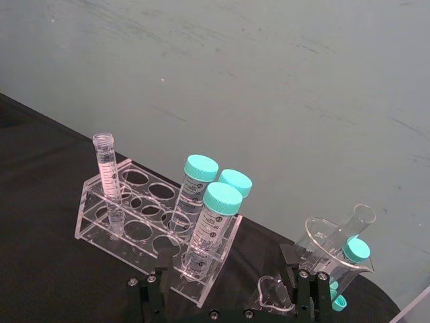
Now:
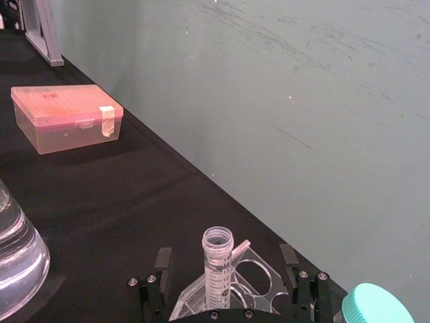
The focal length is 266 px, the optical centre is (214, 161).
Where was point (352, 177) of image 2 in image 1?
[219, 139]
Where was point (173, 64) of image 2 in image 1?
[42, 53]
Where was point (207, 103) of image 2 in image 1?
[87, 91]
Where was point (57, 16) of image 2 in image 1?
out of view
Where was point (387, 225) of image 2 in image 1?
[247, 171]
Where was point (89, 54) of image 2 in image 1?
out of view
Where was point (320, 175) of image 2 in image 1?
[196, 142]
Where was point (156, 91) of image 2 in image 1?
[26, 83]
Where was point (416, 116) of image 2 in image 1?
[251, 86]
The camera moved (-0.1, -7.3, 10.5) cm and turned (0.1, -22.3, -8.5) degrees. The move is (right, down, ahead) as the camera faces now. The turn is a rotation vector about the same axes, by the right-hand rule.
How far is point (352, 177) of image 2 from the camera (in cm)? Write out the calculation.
Same point in image 1: (219, 139)
Lens distortion: small
Corrected for the turn = (219, 139) rotated by (-0.1, 22.3, 8.5) degrees = (332, 147)
Disparity in y = 147 − 177 = -30 px
Pixels from centre = 147 − 161 = -14 px
Depth = (focal length × move down − pixels from centre × move ahead) / disparity = (266 × (-7.3) − (-14) × 10.5) / (-30) = (-1941.8 − (-147)) / (-30) = -1794.8 / (-30) = 59.8 cm
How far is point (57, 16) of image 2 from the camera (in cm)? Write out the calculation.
Same point in image 1: out of view, so can't triangulate
Depth by eye ≈ 126.0 cm
